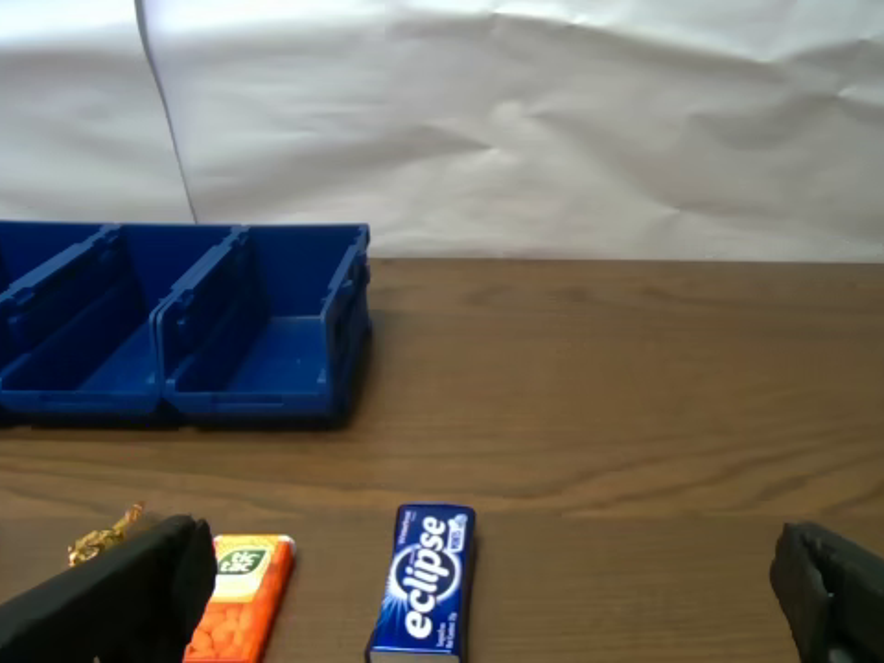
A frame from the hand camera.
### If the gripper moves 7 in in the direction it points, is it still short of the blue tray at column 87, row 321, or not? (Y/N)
Y

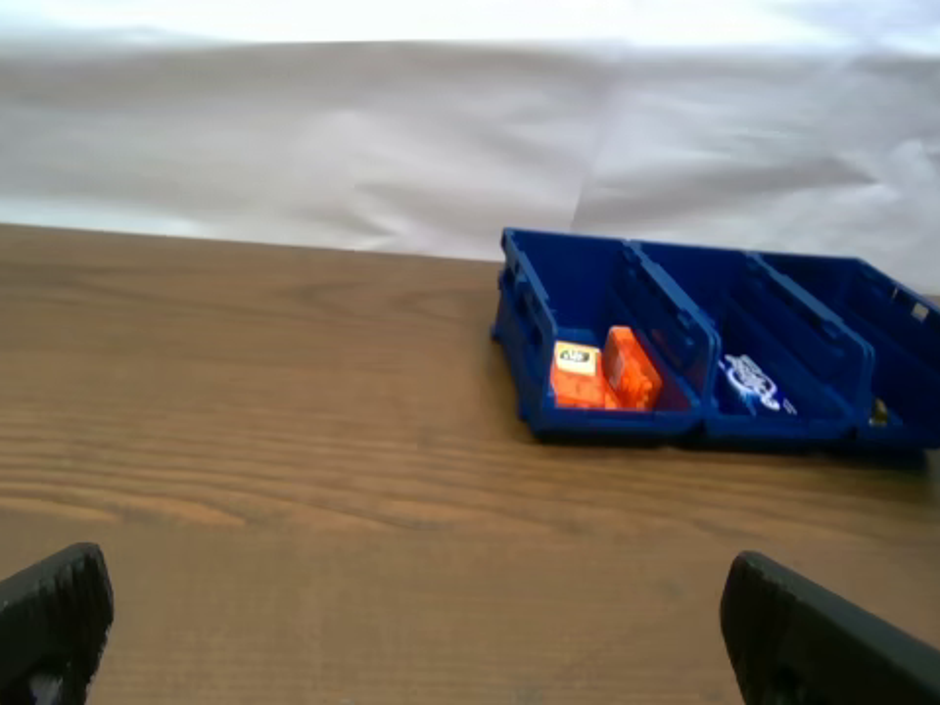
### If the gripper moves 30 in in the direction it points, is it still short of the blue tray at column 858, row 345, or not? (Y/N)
N

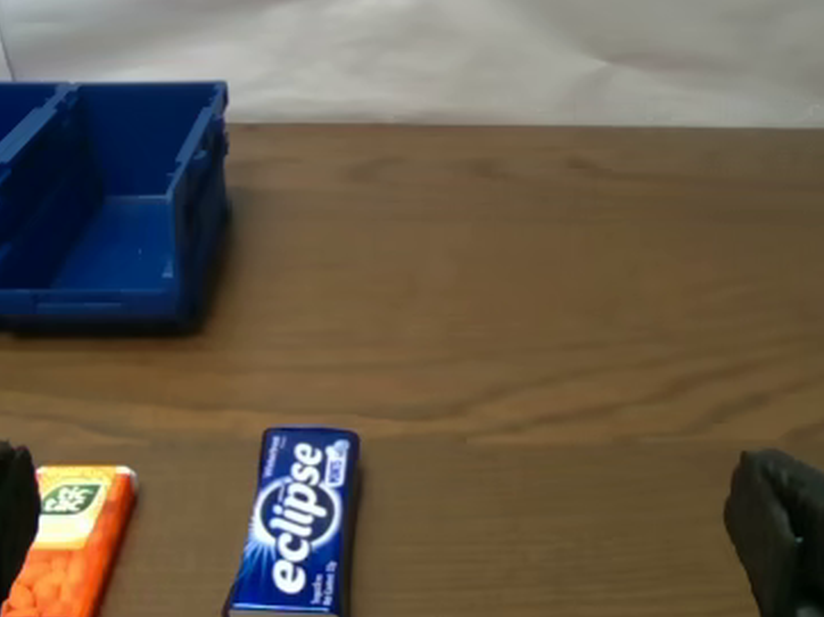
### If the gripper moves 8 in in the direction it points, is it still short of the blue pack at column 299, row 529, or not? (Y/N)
N

